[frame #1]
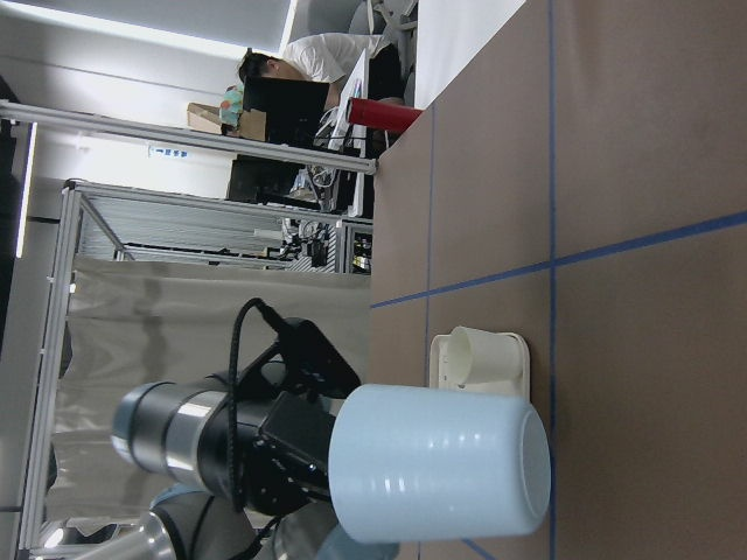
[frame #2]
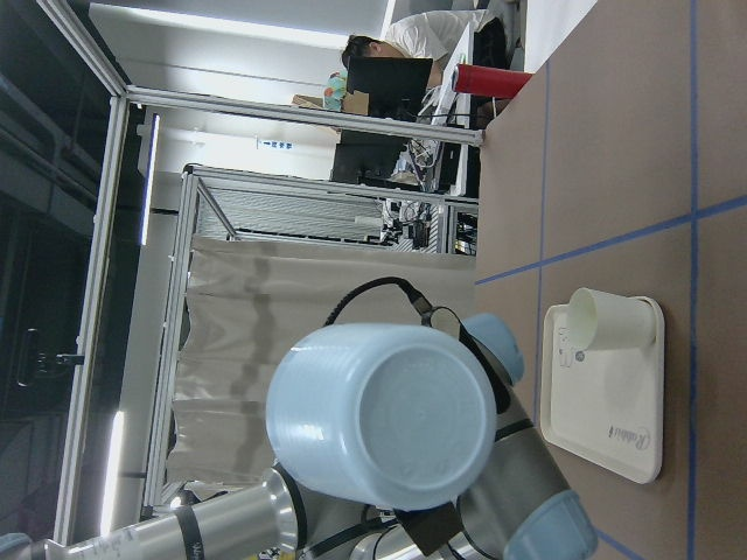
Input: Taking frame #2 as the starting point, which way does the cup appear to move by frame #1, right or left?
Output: left
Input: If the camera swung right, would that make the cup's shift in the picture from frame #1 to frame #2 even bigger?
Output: no
